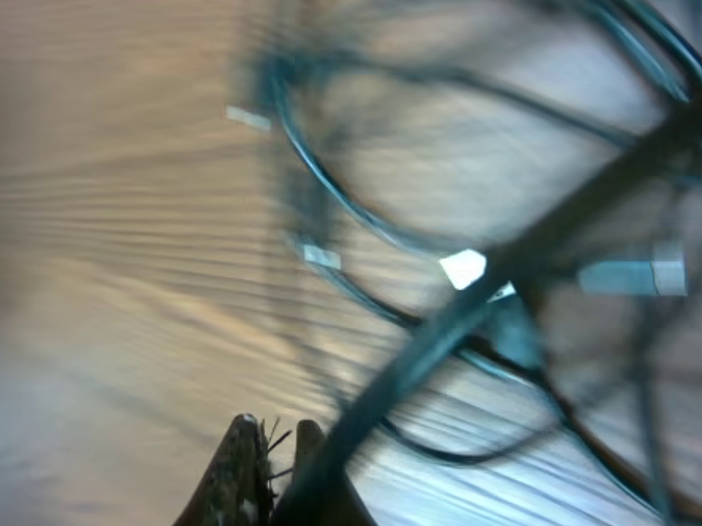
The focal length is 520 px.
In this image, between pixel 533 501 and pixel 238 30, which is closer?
pixel 533 501

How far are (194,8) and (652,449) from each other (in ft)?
0.85

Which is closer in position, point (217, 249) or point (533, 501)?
point (533, 501)

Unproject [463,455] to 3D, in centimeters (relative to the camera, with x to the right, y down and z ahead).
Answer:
(4.4, 7.6, 21.1)

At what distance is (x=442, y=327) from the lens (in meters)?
0.21

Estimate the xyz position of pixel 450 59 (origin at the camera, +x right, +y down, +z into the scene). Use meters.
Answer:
(0.036, -0.074, 0.191)

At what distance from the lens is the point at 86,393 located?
0.32 meters

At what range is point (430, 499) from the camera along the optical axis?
22.0 centimetres

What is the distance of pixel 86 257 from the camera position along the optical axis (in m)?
0.30

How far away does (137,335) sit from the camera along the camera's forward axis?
286mm

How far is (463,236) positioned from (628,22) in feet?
0.28

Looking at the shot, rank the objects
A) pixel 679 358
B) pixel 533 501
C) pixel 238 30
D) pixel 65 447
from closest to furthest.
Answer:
pixel 679 358, pixel 533 501, pixel 238 30, pixel 65 447

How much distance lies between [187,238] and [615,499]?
21.1cm

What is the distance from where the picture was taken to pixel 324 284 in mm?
227

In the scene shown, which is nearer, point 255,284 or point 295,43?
point 295,43

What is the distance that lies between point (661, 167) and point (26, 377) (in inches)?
15.28

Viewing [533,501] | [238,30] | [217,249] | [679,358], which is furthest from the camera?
[217,249]

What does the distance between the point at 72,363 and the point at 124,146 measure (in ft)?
0.49

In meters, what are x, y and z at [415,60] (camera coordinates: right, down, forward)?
(0.024, -0.076, 0.196)

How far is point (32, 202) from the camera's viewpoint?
31.3cm

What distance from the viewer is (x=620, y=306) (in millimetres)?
180

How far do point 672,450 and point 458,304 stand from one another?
81 mm

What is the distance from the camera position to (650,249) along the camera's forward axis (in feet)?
0.57
